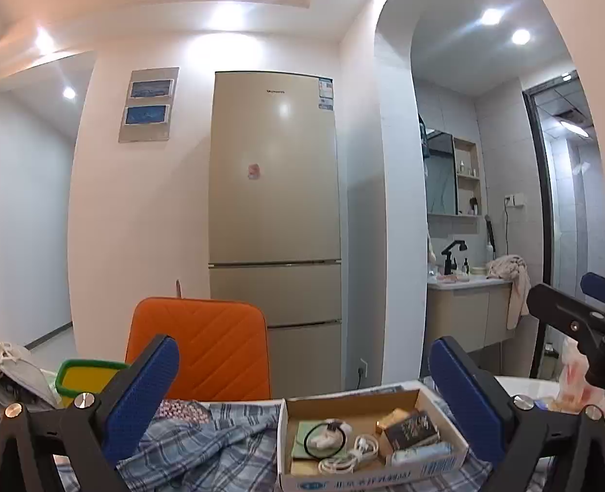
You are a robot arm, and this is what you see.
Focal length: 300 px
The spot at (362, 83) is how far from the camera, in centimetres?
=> 147.9 cm.
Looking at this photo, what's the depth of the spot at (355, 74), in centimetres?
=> 154.0 cm.
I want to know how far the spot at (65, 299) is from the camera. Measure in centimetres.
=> 268.5 cm.
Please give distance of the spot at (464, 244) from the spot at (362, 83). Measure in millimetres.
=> 1139 mm.
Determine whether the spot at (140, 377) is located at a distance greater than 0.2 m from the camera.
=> No.
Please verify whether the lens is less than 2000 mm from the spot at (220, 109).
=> Yes.
